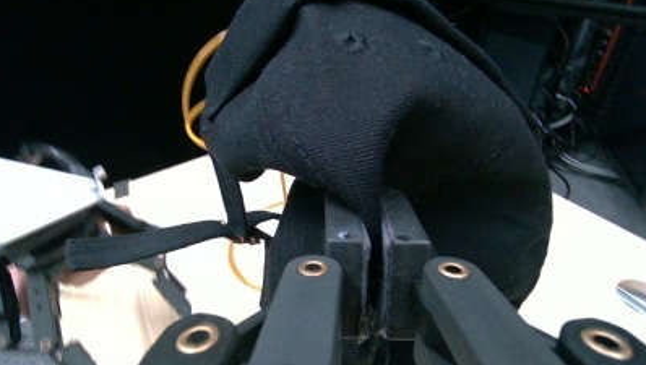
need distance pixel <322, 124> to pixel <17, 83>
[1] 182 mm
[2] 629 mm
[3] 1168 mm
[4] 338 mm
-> 3
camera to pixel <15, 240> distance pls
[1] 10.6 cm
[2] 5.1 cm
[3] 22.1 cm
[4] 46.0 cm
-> 3
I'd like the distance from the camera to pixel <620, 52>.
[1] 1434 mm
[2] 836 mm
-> 1
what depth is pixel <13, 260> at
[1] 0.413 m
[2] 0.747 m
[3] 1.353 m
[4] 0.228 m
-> 4
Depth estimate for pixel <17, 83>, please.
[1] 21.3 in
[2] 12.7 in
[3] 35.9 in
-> 3
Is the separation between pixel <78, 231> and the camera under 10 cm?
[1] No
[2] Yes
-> 1
